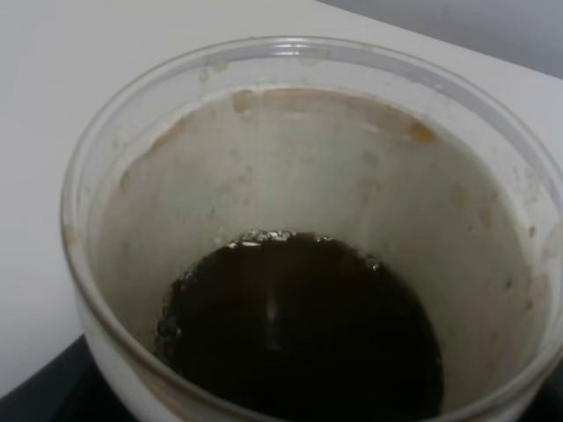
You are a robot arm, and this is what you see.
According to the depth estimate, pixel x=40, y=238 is 18.9 cm from the camera.
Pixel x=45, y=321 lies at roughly 16.6 cm from the camera.
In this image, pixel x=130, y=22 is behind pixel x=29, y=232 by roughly 11.8 cm.
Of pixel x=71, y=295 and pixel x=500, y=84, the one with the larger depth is pixel x=500, y=84.
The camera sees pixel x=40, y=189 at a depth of 20.7 cm.
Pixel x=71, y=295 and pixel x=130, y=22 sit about 19.3 cm from each other.
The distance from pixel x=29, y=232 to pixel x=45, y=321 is 4.0 cm.
